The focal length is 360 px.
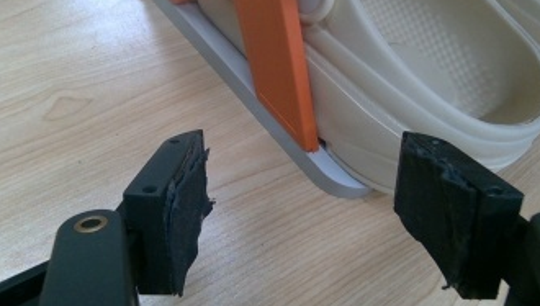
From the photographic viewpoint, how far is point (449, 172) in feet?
0.267

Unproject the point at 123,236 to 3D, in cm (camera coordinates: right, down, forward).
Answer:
(-2.7, 1.6, 6.6)

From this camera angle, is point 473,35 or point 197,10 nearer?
point 473,35

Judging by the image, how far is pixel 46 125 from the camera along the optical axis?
155 millimetres

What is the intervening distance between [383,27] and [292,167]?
80 millimetres

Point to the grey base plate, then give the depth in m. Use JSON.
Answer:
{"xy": [280, 141], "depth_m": 0.173}

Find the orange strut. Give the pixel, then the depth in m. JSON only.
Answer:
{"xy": [274, 46], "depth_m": 0.143}

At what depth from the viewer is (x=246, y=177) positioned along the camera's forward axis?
16.3 cm

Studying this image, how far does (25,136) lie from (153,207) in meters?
0.116

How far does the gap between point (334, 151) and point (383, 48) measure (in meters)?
0.050

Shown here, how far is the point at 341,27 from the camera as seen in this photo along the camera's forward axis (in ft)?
0.434

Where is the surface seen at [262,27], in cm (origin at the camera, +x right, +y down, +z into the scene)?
(-0.3, -5.1, 14.2)

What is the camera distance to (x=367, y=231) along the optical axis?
163 mm

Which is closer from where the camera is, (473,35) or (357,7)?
(357,7)

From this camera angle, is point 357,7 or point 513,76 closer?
point 357,7

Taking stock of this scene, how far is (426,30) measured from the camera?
166 mm

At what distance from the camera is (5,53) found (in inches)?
6.62

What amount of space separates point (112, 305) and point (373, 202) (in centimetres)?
14.1

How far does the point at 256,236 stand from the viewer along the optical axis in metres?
0.151
